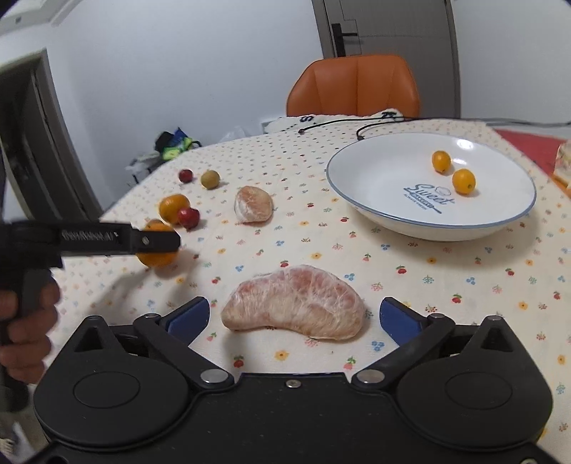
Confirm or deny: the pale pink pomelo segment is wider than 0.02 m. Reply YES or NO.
YES

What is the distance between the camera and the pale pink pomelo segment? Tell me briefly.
Roughly 0.154 m.

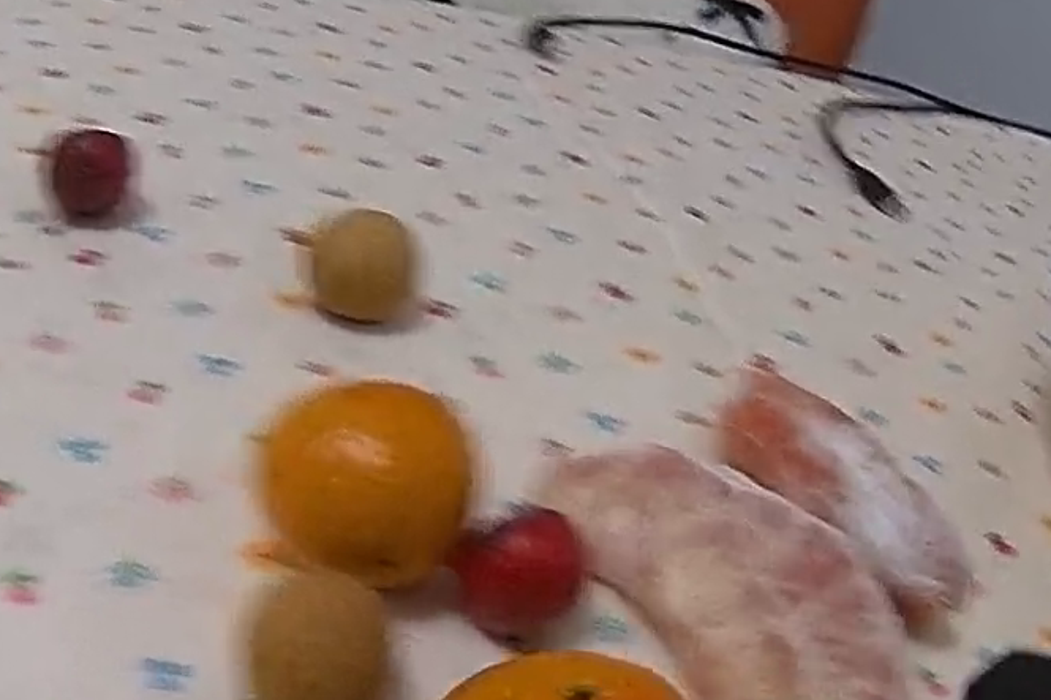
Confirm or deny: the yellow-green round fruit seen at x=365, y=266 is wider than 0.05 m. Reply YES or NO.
NO

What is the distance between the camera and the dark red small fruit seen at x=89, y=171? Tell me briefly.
Roughly 0.266 m.

